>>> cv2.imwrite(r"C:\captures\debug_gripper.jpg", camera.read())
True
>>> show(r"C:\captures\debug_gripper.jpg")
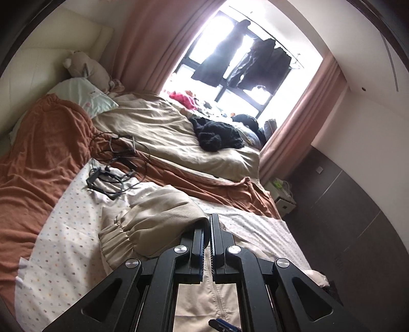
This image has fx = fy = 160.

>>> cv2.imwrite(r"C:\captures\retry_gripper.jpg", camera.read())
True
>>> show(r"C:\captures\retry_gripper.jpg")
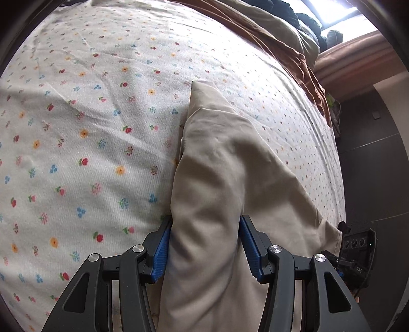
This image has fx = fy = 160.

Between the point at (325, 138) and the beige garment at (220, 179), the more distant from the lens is the point at (325, 138).
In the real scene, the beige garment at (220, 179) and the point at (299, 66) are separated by 67.6 cm, point to point.
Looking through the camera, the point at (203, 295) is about 8.0 cm away.
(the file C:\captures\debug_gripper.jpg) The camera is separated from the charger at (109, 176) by 52.0 cm.
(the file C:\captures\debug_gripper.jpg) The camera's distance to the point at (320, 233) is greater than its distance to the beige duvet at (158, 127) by 36.5 cm.
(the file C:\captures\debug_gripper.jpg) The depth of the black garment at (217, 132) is 120.3 cm.
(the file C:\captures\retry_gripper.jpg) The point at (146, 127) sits 11.8 cm from the camera.
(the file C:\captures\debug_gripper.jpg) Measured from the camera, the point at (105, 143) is 60.3 cm away.
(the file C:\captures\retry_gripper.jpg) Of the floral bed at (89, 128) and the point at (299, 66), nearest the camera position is the floral bed at (89, 128).
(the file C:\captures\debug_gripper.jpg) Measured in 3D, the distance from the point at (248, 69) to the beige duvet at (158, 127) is 133.7 cm.
